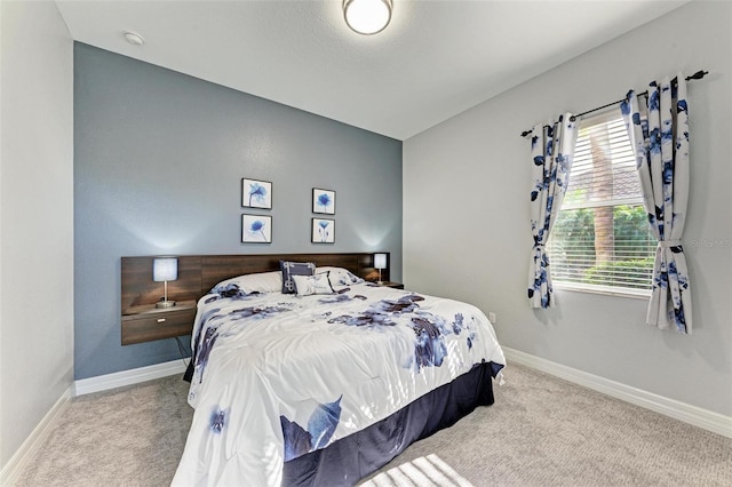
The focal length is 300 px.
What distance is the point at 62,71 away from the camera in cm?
221

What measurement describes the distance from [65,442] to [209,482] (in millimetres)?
1423

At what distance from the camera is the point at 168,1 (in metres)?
2.04

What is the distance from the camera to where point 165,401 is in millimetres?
2295

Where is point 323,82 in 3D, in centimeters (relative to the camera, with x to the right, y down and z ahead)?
(-43, -163, 301)

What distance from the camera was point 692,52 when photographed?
6.62 feet

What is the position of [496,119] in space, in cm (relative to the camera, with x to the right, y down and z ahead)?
(143, -136, 324)

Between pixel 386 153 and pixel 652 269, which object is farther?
pixel 386 153

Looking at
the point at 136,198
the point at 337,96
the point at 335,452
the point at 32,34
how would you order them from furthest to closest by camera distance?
1. the point at 337,96
2. the point at 136,198
3. the point at 32,34
4. the point at 335,452

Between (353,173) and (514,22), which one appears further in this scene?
(353,173)

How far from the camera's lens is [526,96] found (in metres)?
2.97

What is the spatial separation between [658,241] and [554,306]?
3.07 feet

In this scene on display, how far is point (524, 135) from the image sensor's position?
2.96 meters

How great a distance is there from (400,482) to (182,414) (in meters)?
1.61

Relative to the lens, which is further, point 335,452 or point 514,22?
point 514,22

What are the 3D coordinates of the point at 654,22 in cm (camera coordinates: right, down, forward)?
(212, -162, 218)

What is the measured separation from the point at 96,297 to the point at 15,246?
111 centimetres

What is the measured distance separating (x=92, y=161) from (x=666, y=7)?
4507 mm

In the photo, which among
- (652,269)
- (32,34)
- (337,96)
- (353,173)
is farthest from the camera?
(353,173)

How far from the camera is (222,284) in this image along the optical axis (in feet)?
9.24

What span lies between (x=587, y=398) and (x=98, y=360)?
13.1 ft

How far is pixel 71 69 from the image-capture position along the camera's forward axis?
7.81ft

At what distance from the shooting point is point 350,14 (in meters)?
2.03
